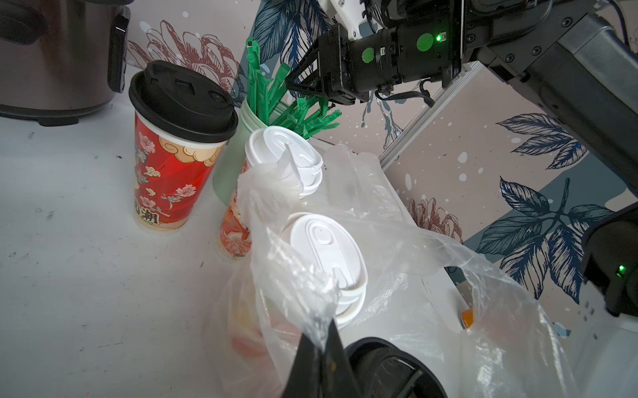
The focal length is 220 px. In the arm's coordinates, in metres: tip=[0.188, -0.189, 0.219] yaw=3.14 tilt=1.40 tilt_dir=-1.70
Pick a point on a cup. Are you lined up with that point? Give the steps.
Cup: at (187, 119)
Spot straight below the gripper: below the picture
Error right in the picture ≈ -0.104 m
Error up in the picture ≈ 0.138 m
Picture right, in the arm's axes = (cos(yaw), sin(yaw)) = (cos(3.14), sin(3.14)) = (-1.000, 0.002)
Picture up, in the arm's axes = (-sin(yaw), cos(yaw)) = (-0.002, -1.000)
Move = error right · picture right + error up · picture up = -0.104 · (-1.000, 0.002) + 0.138 · (-0.002, -1.000) = (0.104, -0.138) m
Goal = tip + move = (0.188, -0.189) + (0.104, -0.138) = (0.292, -0.327) m
Length of the move = √(0.104² + (-0.138)²) = 0.173 m
Lined up (within 0.02 m)? 0.173 ≥ 0.02, so no
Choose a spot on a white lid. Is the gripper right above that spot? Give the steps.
White lid: at (320, 238)
Spot straight below the gripper: below the picture
Error right in the picture ≈ 0.021 m
Error up in the picture ≈ 0.072 m
Picture right, in the arm's axes = (cos(yaw), sin(yaw)) = (cos(3.14), sin(3.14)) = (-1.000, 0.002)
Picture up, in the arm's axes = (-sin(yaw), cos(yaw)) = (-0.002, -1.000)
Move = error right · picture right + error up · picture up = 0.021 · (-1.000, 0.002) + 0.072 · (-0.002, -1.000) = (-0.021, -0.072) m
Goal = tip + move = (0.188, -0.189) + (-0.021, -0.072) = (0.167, -0.261) m
Length of the move = √((-0.021)² + (-0.072)²) = 0.075 m
Lined up (within 0.02 m)? 0.075 ≥ 0.02, so no
